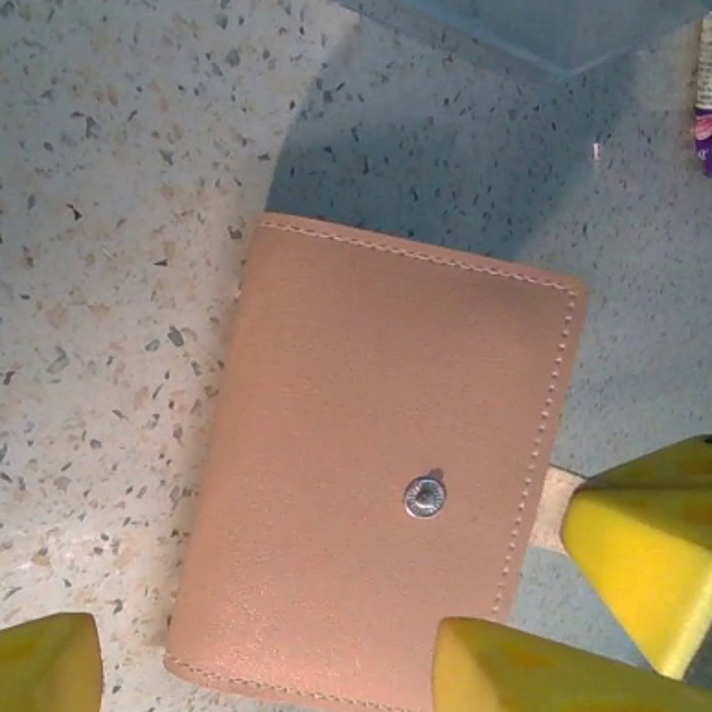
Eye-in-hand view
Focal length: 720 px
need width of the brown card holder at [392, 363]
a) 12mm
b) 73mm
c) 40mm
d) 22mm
b
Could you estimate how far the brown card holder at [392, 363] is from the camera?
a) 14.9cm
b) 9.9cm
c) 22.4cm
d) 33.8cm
a
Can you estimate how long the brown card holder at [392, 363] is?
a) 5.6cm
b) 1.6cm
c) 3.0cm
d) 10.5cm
d
